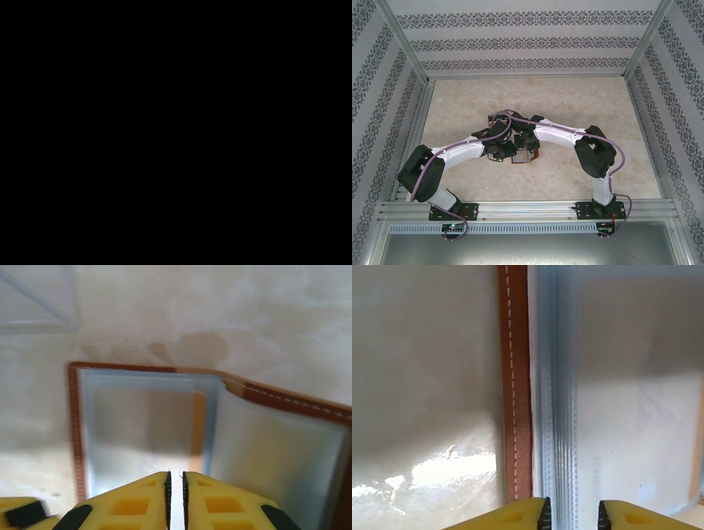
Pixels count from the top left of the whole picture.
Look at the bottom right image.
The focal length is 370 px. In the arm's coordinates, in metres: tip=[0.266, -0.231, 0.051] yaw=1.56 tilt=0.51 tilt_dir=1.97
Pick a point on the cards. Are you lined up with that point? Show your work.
Cards: at (631, 397)
Going straight down, the gripper lands at: (533, 466)
Gap right in the image ~ 0.032 m
Gap up in the image ~ 0.021 m
Image right, in the arm's axes = (cos(yaw), sin(yaw)) = (cos(1.56), sin(1.56)) = (0.011, 1.000)
Image up, in the arm's axes = (-sin(yaw), cos(yaw)) = (-1.000, 0.011)
Move = gap right * image right + gap up * image up = 0.032 * (0.011, 1.000) + 0.021 * (-1.000, 0.011) = (-0.021, 0.032) m
Target = tip + move = (0.266, -0.231) + (-0.021, 0.032) = (0.245, -0.199) m
Length of the move = sqrt((-0.021)**2 + 0.032**2) = 0.038 m
Lined up (within 0.02 m)? 0.038 >= 0.02, so no
